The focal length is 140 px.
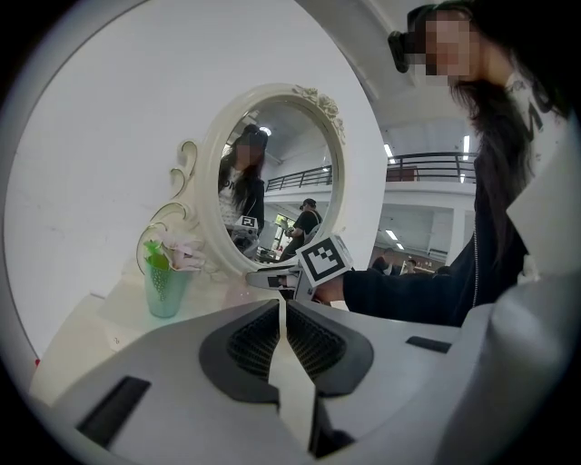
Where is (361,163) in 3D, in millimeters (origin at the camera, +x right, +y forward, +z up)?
(384, 632, 359)

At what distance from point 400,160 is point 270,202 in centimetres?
388.9

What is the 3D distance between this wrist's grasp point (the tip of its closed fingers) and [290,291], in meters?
0.14

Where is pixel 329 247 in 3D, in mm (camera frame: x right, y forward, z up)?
(62, 206, -24)

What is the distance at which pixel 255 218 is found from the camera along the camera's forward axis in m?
0.37

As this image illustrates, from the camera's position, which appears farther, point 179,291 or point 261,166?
point 261,166

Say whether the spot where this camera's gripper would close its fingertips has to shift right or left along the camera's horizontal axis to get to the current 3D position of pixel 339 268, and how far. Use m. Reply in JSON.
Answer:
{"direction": "right", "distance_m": 0.068}

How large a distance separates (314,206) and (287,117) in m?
0.33

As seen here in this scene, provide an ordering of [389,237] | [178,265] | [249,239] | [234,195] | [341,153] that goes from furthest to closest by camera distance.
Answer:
[389,237] > [341,153] > [249,239] > [234,195] > [178,265]

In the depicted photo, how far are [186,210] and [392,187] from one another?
3383 millimetres

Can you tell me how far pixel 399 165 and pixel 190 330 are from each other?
3951mm

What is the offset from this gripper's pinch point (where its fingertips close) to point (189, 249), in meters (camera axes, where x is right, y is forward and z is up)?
(-0.177, 0.093, 0.023)

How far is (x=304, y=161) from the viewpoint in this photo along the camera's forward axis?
0.45 m

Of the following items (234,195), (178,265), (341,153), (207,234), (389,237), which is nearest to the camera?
(178,265)

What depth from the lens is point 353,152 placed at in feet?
1.85

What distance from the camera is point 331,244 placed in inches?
8.10

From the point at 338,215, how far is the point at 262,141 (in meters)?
0.38

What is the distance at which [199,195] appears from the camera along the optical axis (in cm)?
24.4

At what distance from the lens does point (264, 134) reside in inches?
13.15

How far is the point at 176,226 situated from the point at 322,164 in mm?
520

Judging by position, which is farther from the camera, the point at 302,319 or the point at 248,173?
the point at 248,173

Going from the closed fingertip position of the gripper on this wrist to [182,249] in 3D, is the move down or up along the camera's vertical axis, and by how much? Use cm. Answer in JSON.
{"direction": "up", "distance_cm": 2.4}

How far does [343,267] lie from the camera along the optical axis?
192 mm

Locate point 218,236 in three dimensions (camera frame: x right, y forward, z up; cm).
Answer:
(-15.3, 27.9, -1.1)

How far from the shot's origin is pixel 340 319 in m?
0.07

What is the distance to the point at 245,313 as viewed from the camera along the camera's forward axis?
0.259ft

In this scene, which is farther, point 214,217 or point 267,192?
point 267,192
